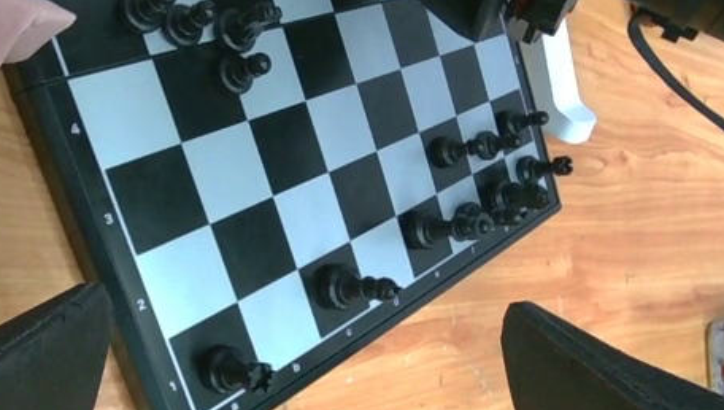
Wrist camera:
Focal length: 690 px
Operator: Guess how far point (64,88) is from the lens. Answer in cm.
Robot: About 21.9 centimeters
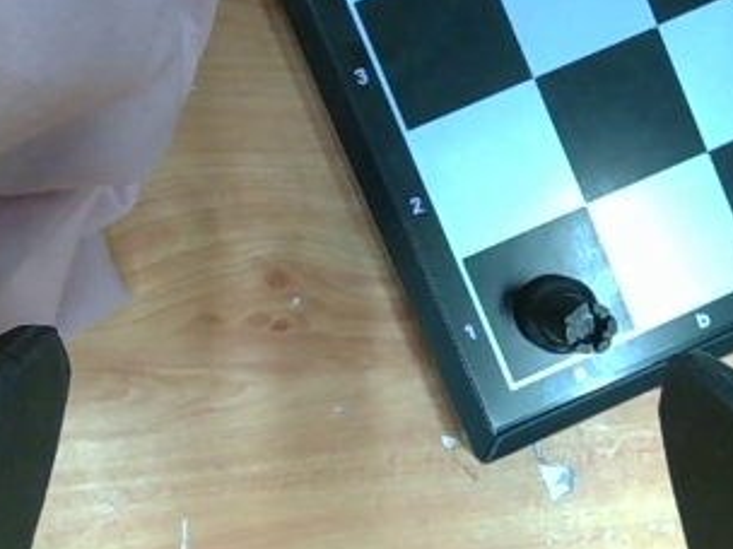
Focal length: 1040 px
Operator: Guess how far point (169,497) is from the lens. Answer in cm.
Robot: About 25.4 centimeters
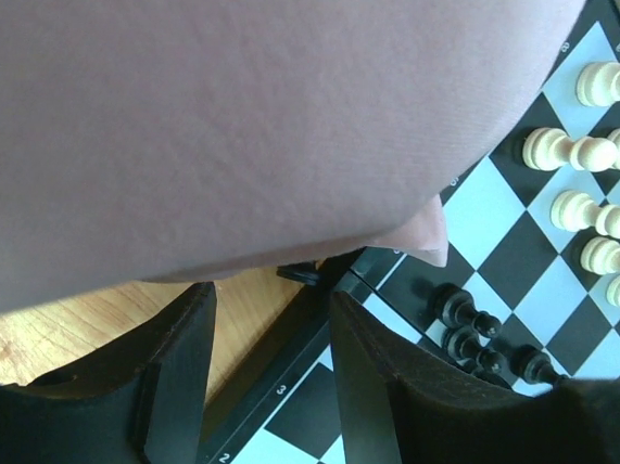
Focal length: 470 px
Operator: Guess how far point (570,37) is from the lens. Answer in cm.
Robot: About 17.7 centimeters
